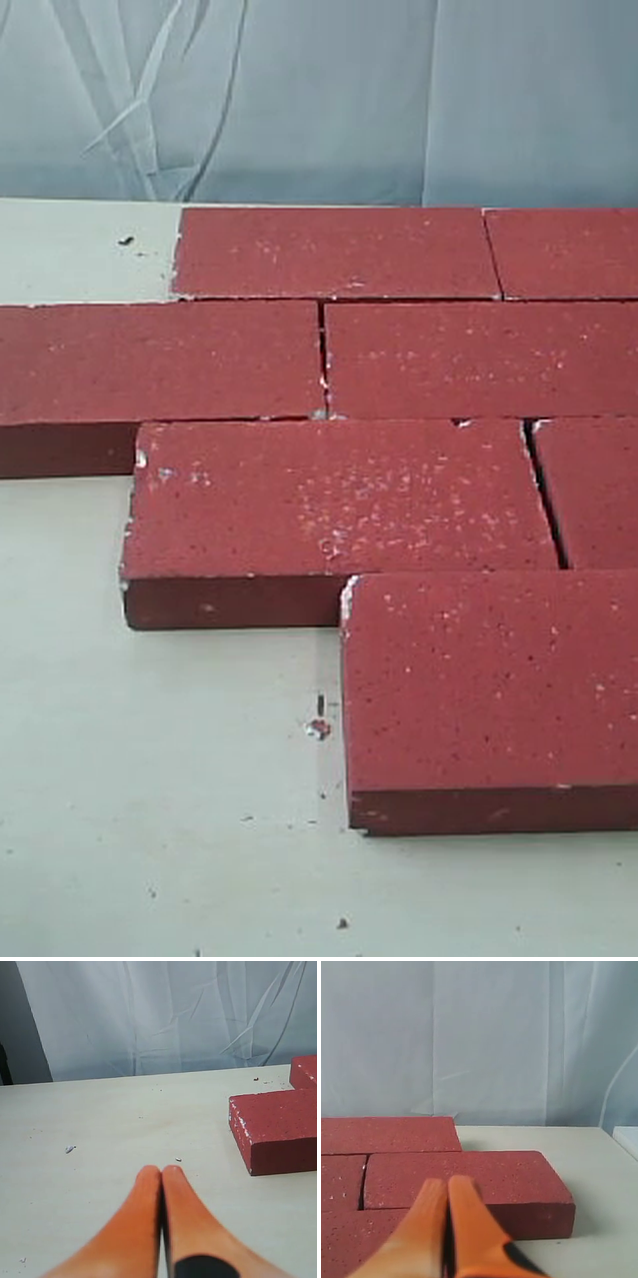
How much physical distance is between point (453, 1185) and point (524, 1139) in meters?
0.598

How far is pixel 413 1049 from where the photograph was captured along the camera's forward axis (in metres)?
0.688

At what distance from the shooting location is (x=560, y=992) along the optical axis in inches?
26.76

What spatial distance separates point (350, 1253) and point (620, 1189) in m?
0.392

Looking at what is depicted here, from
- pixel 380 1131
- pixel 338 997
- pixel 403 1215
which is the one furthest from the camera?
pixel 338 997

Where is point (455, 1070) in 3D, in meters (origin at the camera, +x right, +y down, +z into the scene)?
(-0.044, -0.091, 0.713)

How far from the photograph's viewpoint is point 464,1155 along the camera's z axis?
52.3 cm

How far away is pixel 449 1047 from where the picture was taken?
2.281ft

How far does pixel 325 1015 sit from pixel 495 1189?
16.78 inches

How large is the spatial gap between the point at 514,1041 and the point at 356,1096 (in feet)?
1.010

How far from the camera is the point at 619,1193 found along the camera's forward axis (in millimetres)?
568

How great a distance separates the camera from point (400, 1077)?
707 millimetres

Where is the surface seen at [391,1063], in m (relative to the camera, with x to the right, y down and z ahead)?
(-0.160, -0.101, 0.694)

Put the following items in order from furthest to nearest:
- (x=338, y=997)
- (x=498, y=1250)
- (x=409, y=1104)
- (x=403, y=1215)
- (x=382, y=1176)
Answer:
(x=409, y=1104), (x=338, y=997), (x=382, y=1176), (x=403, y=1215), (x=498, y=1250)

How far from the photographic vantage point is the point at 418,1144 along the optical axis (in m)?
0.543

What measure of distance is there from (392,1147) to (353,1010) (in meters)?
0.274

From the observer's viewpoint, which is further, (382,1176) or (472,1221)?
(382,1176)

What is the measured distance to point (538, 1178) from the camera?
1.595ft

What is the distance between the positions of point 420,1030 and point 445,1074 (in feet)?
0.309

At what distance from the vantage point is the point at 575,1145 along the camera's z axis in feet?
2.277

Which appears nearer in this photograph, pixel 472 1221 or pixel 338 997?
pixel 472 1221

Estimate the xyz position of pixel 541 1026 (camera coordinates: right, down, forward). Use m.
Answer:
(0.110, -0.166, 0.700)

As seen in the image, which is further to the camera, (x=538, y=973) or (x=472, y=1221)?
(x=538, y=973)
